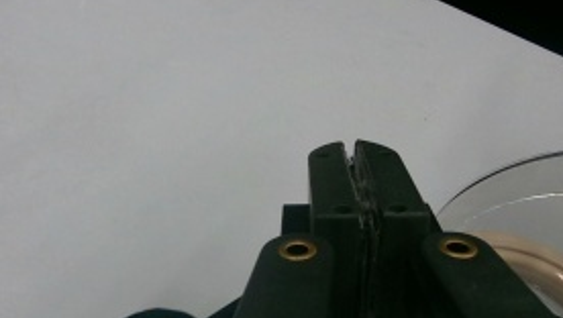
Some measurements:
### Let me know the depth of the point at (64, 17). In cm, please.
32 centimeters

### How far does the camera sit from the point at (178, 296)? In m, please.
0.19 meters

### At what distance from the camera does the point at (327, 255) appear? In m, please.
0.07 meters

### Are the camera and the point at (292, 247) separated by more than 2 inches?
Yes

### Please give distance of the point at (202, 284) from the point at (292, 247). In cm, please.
13 centimeters

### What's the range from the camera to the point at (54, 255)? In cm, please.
20 centimeters

